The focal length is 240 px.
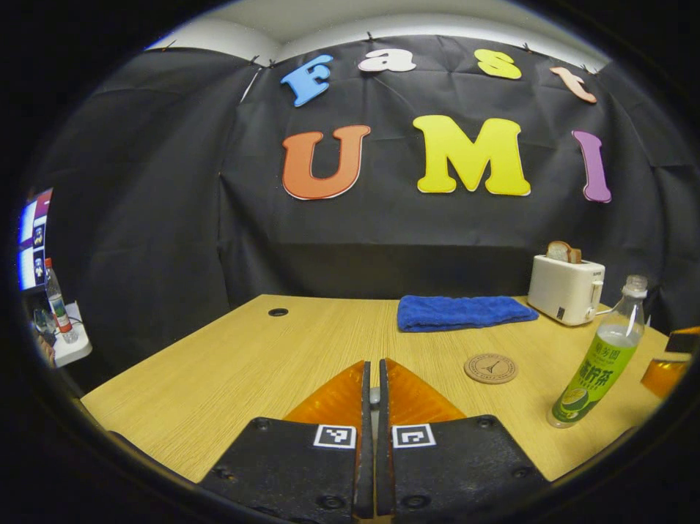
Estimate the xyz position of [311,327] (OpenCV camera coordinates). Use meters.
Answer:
(-0.086, 0.160, 0.484)

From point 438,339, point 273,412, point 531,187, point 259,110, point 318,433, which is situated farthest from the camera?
point 259,110

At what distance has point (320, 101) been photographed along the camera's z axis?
674 mm

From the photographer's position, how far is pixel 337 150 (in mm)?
657

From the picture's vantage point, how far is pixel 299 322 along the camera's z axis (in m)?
0.513

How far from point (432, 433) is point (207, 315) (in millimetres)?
858

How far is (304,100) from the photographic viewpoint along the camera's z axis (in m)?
0.692

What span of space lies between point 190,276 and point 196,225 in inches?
7.86

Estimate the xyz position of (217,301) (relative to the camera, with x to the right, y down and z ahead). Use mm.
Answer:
(-488, 157, 747)

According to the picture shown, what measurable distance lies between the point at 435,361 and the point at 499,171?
57.4 cm

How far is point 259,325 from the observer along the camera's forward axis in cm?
49.1

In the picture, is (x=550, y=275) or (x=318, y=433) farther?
(x=550, y=275)

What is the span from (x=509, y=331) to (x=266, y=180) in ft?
2.780

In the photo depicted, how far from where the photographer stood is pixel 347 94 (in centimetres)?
64.5

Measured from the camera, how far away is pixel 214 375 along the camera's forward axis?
0.281m

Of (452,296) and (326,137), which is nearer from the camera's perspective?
(452,296)

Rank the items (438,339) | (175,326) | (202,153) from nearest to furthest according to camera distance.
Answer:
(438,339)
(175,326)
(202,153)

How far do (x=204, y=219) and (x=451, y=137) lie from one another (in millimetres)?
859

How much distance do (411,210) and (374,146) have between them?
0.258m

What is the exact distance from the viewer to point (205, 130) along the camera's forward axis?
25.29 inches

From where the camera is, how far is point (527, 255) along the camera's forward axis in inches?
19.79

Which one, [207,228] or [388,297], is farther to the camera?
[207,228]

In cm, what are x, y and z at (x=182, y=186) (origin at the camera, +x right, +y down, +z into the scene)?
(-58.8, -29.7, 61.6)
